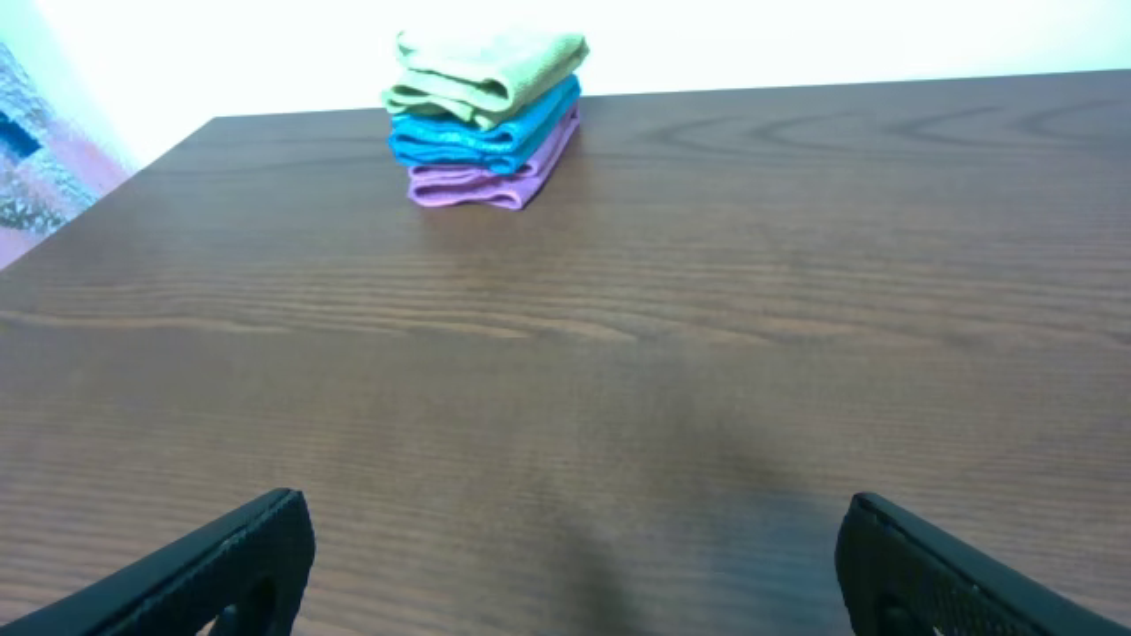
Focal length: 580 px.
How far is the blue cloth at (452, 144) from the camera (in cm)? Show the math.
Physical size: about 13.2 cm
Endpoints: (396, 158), (557, 120)
Apparent size = sqrt((557 - 396)^2 + (158 - 120)^2) = 165 px
Depth = focal length * physical size / apparent size = 580 * 13.2 / 165 = 46.4 cm
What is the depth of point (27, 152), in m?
0.673
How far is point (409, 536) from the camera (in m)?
0.254
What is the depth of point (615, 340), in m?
0.329
